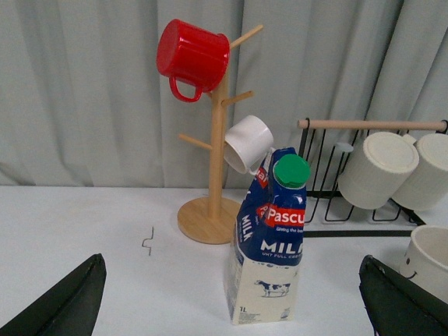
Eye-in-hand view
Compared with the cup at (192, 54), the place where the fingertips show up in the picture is lower.
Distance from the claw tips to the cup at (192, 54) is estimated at 0.31 m.
